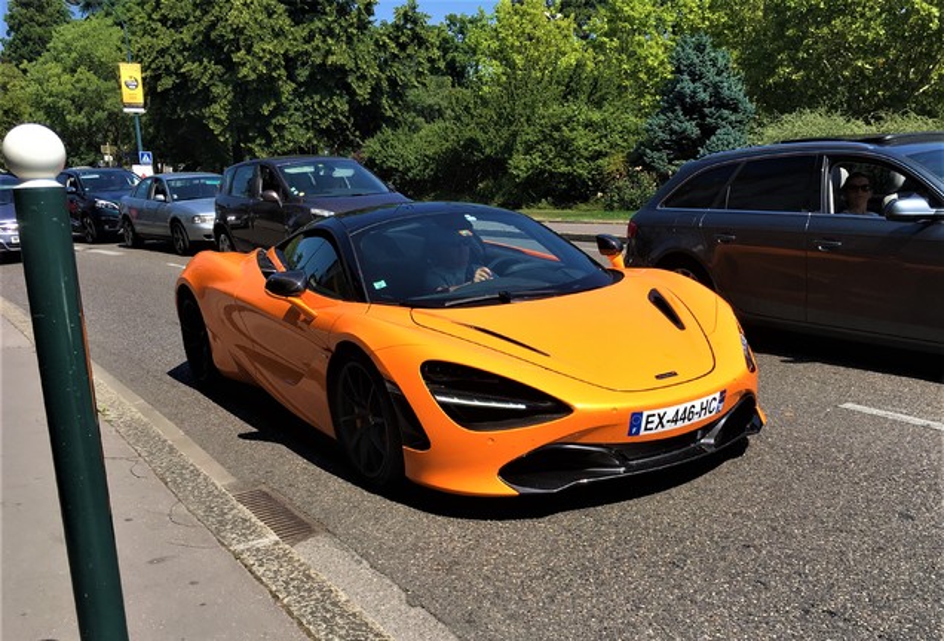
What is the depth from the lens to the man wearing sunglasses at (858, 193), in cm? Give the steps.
Edge pixels: (858, 172), (858, 214)
Physical span parallel to the image plane ≈ 30.6 cm
Apparent span = 214 − 172 = 42 px
Focal length ≈ 890 px
Distance from the camera = focal length × physical span / apparent span = 890 × 30.6 / 42 = 648.4 cm
